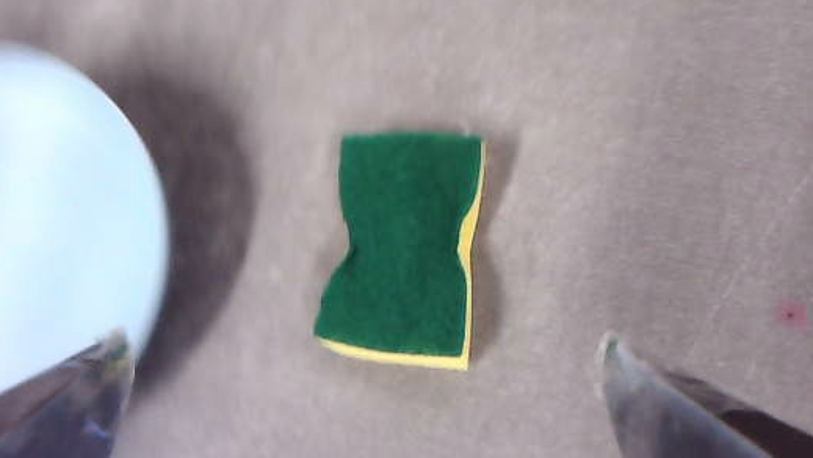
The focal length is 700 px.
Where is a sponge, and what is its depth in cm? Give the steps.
Location: (395, 301)
Opposite edges: (390, 362), (409, 132)
Size in the image = √((409 − 390)² + (362 − 132)²) = 231 px
Physical size ≈ 10.1 cm
Depth = focal length × physical size / size in the image = 700 × 10.1 / 231 = 30.6 cm
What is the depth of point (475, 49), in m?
0.35
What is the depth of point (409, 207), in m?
0.30
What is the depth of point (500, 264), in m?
0.32
